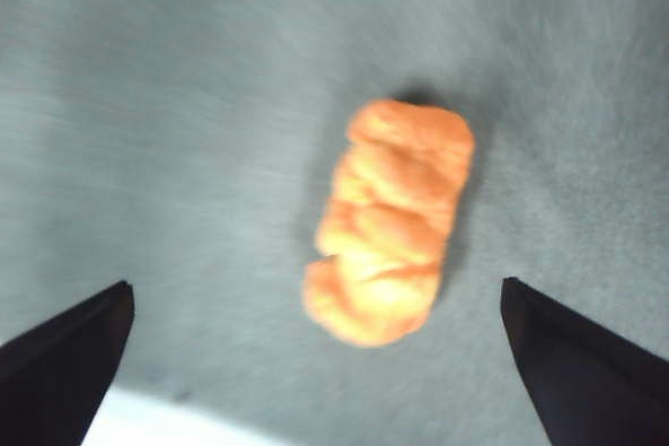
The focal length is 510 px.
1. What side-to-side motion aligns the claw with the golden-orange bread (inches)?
Right: 1.1 inches
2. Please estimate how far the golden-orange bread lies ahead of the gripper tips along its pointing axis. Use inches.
3.5 inches
